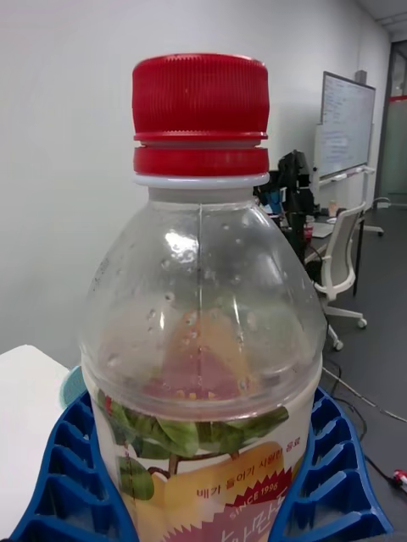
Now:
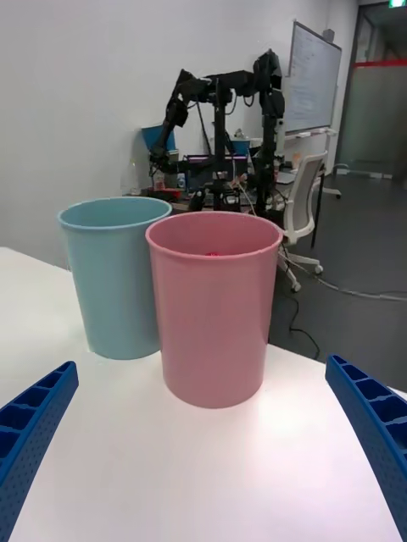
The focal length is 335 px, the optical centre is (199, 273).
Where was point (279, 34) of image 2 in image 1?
[309, 82]
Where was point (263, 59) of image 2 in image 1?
[288, 158]
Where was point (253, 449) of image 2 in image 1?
out of view
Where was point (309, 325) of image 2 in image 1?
[354, 393]
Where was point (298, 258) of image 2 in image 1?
[338, 311]
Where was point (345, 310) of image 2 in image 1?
[394, 374]
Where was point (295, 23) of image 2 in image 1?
[325, 73]
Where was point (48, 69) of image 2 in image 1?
[82, 149]
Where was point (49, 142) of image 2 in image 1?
[82, 216]
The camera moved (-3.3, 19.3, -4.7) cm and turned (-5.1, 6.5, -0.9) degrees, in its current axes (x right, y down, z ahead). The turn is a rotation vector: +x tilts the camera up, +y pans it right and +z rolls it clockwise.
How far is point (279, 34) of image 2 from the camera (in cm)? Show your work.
In image 1: (309, 82)
Lens distortion: too large to triangulate
Estimated depth ≈ 323.4 cm
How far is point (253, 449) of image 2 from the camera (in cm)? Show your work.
In image 1: out of view, so can't triangulate
Estimated depth ≈ 38.5 cm
